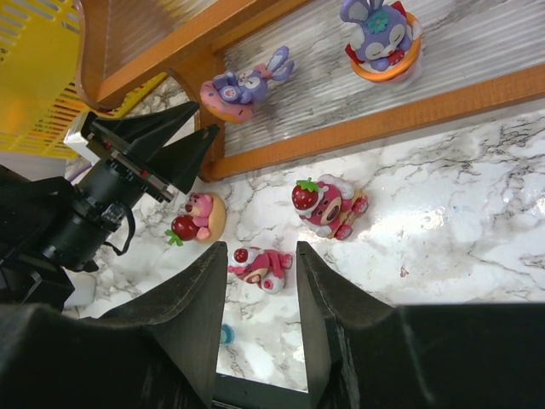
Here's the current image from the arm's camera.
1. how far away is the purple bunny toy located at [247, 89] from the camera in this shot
33.9 cm from the camera.
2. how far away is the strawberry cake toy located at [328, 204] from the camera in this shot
27.0 cm from the camera.
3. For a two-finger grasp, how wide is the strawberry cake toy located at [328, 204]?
Around 5.0 cm across.
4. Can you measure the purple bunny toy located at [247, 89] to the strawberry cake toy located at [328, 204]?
roughly 15.3 cm
